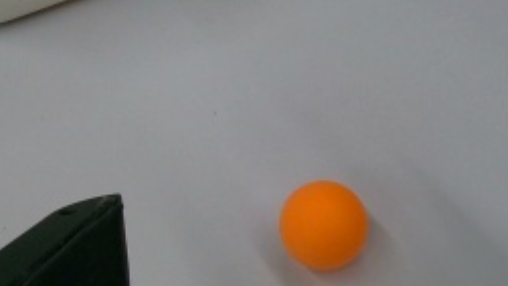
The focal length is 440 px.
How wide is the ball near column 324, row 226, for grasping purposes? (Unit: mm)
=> 39 mm
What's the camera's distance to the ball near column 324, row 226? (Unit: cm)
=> 18.3 cm
